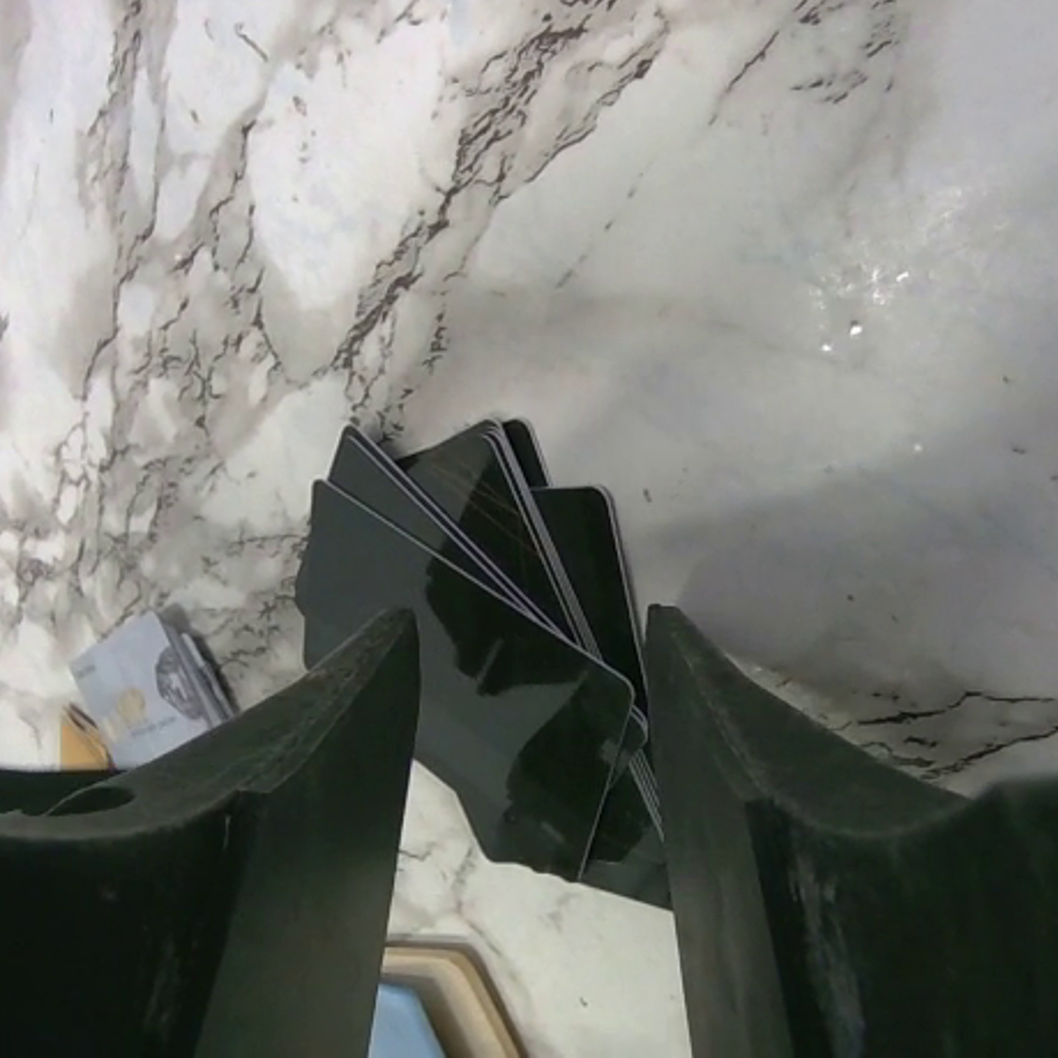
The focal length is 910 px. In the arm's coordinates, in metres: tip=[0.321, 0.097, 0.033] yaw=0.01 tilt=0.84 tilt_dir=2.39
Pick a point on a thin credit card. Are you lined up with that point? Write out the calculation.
Thin credit card: at (522, 724)
Going straight down, the gripper lands at: (589, 596)
Offset right in the picture ≈ -0.013 m
Offset up in the picture ≈ -0.030 m
Picture right, in the arm's axes = (cos(yaw), sin(yaw)) = (cos(0.01), sin(0.01)) = (1.000, 0.010)
Picture up, in the arm's axes = (-sin(yaw), cos(yaw)) = (-0.010, 1.000)
Move = offset right * picture right + offset up * picture up = -0.013 * (1.000, 0.010) + (-0.030) * (-0.010, 1.000) = (-0.013, -0.030) m
Target = tip + move = (0.321, 0.097) + (-0.013, -0.030) = (0.308, 0.067) m
Distance to move = sqrt((-0.013)^2 + (-0.030)^2) = 0.033 m
Lined up (within 0.02 m)? 0.033 >= 0.02, so no
